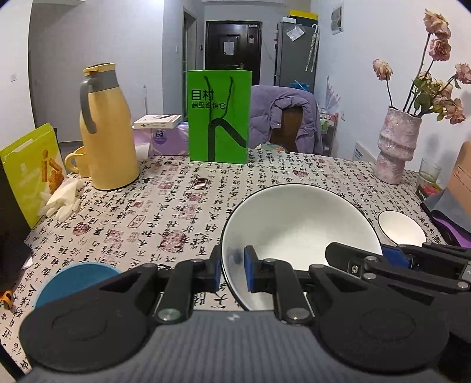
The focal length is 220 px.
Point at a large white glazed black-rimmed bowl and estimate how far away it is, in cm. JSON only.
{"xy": [290, 222], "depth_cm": 18.1}
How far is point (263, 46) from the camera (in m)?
3.909
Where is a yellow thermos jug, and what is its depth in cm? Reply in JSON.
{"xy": [105, 116], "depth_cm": 41.8}
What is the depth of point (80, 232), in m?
0.372
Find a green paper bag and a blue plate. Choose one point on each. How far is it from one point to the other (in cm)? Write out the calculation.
Green paper bag: at (218, 95), depth ≈ 55.7 cm
Blue plate: at (79, 277), depth ≈ 22.5 cm
Offset in the image plane ≈ 41.7 cm
Depth offset = 55.7 - 22.5 = 33.2 cm
Straight-line distance = sqrt(offset in the image plane^2 + depth offset^2) = sqrt(41.7^2 + 33.2^2) = 53.3 cm
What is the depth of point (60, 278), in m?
0.205
